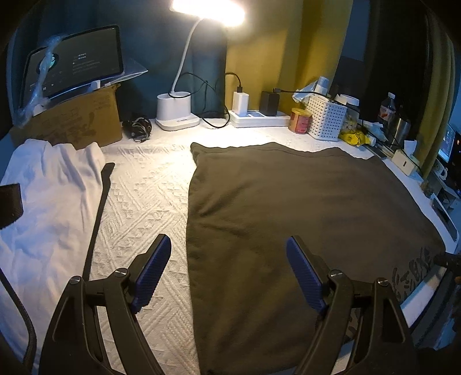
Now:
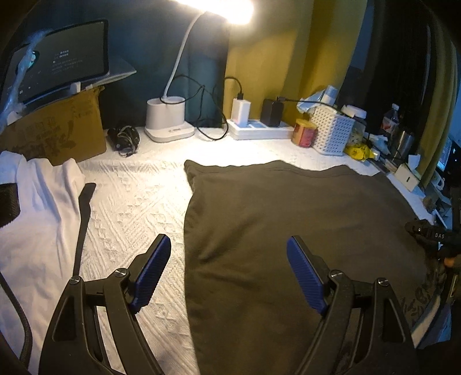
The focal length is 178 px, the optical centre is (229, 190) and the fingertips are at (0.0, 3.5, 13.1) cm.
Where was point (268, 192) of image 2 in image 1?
[262, 166]
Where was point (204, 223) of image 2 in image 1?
[206, 188]
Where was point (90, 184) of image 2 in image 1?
[109, 164]
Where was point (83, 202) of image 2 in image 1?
[104, 176]
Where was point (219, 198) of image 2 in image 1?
[219, 169]
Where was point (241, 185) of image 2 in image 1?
[239, 160]
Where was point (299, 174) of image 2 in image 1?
[292, 154]
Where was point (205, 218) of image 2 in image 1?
[207, 184]
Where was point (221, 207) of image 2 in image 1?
[220, 175]
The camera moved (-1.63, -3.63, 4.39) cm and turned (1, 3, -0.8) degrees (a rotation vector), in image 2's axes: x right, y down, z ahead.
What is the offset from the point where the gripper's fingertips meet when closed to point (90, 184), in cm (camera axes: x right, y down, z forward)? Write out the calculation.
In image 1: (109, 164)
Lens distortion: too large to triangulate
Estimated depth ≈ 20.4 cm
Right of the camera ≈ -20.7 cm
Down from the camera ≈ -0.9 cm
Offset = (right, down, depth) - fingertips = (-20.7, -0.9, 20.4) - (0.0, 3.5, 13.1) = (-20.7, -4.4, 7.3) cm
Would closing now pinch that exact spot? no
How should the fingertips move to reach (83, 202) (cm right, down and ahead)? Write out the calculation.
In image 1: (104, 176)
Lens distortion: too large to triangulate
Estimated depth ≈ 17.6 cm
Right of the camera ≈ -19.4 cm
Down from the camera ≈ 1.5 cm
Offset = (right, down, depth) - fingertips = (-19.4, 1.5, 17.6) - (0.0, 3.5, 13.1) = (-19.4, -2.0, 4.5) cm
Would closing now pinch that exact spot? no
